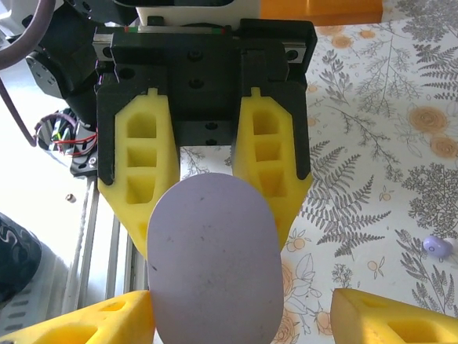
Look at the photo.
how far is the hand from the lilac earbud located at (438, 247) at the finger tips
Use cm. ~23.5 cm
